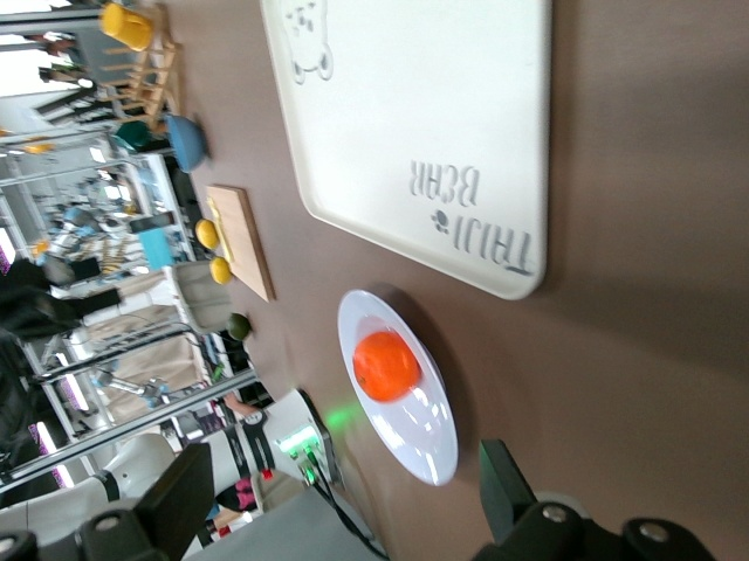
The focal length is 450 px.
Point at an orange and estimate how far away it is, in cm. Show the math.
Pixel: (386, 367)
Opposite edges: (366, 338), (402, 395)
Apparent size = √((402 − 366)² + (395 − 338)²) = 67 px
Real size ≈ 6.9 cm
Distance = focal length × real size / apparent size = 450 × 6.9 / 67 = 46.3 cm
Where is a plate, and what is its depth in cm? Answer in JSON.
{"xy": [414, 426], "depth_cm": 51.1}
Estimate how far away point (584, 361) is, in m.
0.286
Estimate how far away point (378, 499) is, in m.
0.791
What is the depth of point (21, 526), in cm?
67.9
